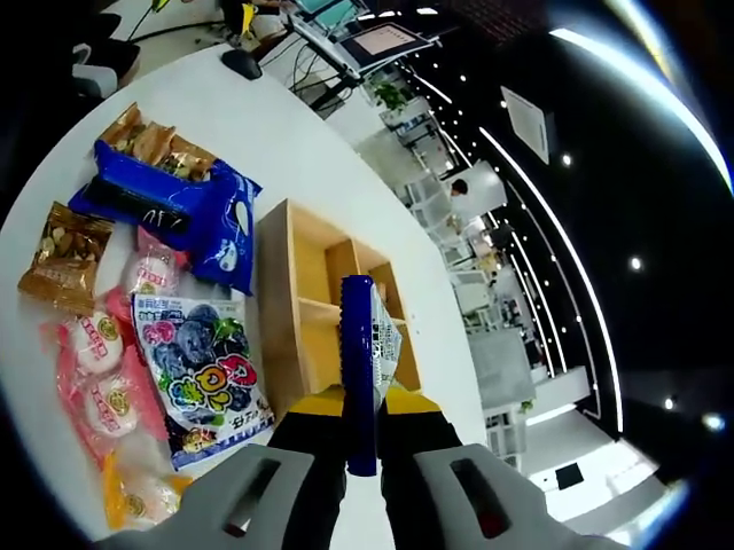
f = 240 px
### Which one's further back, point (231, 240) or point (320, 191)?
point (320, 191)

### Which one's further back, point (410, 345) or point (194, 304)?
point (410, 345)

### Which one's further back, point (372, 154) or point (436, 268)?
point (372, 154)

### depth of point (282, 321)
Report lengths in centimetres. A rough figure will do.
17

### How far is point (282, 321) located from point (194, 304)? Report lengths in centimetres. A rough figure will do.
7

